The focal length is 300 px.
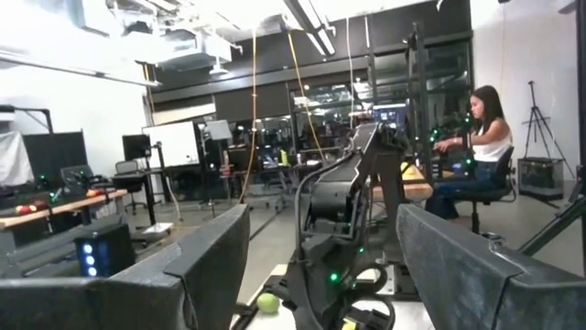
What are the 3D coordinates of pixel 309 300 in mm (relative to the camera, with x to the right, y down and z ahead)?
(16, 159, 355)

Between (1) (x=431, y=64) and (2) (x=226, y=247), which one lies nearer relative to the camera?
(2) (x=226, y=247)

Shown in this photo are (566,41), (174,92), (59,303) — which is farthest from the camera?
(174,92)

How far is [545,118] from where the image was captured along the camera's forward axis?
13.476 feet

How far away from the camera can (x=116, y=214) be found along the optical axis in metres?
3.447

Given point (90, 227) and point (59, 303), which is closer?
point (59, 303)

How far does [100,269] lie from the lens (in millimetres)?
2873

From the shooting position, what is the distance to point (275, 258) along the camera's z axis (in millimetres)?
3077

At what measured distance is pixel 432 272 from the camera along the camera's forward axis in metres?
0.083

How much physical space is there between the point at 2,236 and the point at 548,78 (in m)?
6.317

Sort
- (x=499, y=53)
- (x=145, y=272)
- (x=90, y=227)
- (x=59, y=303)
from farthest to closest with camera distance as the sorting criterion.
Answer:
(x=499, y=53)
(x=90, y=227)
(x=145, y=272)
(x=59, y=303)

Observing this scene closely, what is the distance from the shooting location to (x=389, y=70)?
14.927 ft

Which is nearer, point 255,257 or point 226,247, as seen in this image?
point 226,247

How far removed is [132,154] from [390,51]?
12.812 ft

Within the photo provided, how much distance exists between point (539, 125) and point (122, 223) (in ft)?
18.286

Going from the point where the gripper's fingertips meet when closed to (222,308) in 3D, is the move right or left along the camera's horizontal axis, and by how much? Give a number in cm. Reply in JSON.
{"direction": "left", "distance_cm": 2.9}

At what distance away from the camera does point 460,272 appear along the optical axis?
7.2 centimetres

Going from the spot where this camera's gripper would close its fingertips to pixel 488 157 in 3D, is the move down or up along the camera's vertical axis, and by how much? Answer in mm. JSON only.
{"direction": "up", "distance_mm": 106}

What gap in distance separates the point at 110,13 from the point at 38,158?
5.995ft

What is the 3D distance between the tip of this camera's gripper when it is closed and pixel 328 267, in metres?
0.262

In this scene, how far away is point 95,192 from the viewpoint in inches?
125.77

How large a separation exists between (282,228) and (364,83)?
8.530ft

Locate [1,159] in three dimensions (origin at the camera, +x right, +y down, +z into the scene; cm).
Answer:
(-306.2, -9.2, 305.2)

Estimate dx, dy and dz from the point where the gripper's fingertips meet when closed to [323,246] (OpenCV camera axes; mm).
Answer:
(22, 72, 236)

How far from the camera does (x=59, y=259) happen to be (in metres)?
2.901

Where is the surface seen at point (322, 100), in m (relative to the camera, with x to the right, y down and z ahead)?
(0.437, -1.100, 4.841)

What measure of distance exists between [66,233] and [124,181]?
32.91 inches
